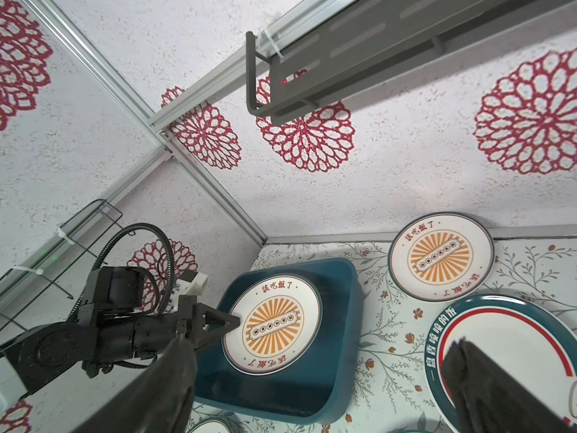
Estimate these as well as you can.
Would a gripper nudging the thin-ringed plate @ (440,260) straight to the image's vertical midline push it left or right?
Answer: Left
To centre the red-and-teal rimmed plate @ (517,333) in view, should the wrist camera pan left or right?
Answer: Right
